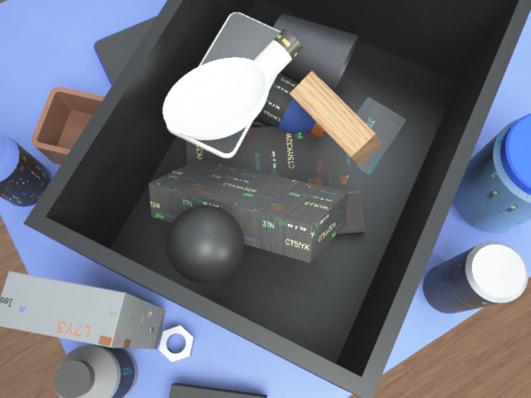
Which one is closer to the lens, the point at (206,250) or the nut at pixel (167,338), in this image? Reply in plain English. I'd say the point at (206,250).
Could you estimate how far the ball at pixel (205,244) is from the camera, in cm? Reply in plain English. 41.3 centimeters, roughly.
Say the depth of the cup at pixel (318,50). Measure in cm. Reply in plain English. Maybe 54.1 centimeters.
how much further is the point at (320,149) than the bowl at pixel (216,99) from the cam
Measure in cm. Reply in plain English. Around 9.0 centimeters deeper.
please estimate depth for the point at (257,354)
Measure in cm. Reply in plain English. The point at (257,354) sits about 54.8 centimeters away.
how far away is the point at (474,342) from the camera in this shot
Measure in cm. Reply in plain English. Estimated at 135.6 centimeters.
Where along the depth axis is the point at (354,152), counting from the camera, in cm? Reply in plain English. The camera is 48.1 centimeters from the point at (354,152).
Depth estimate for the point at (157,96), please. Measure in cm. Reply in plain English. Depth: 51.4 centimeters.
